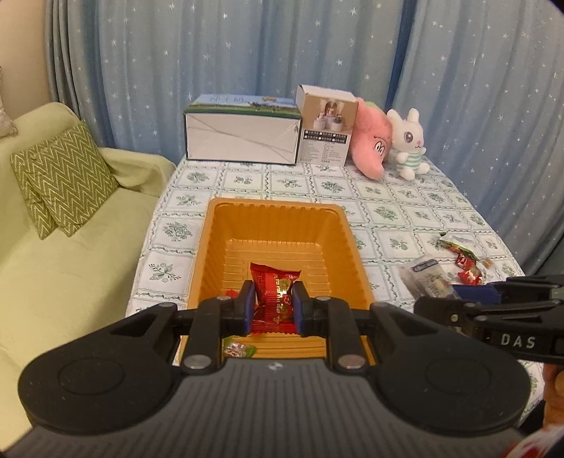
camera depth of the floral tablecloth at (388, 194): 59.1 centimetres
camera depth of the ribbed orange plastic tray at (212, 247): 34.8 centimetres
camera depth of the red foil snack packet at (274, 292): 14.0 centimetres
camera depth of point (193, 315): 9.3 centimetres
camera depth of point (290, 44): 74.4 centimetres
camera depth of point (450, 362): 5.1 centimetres
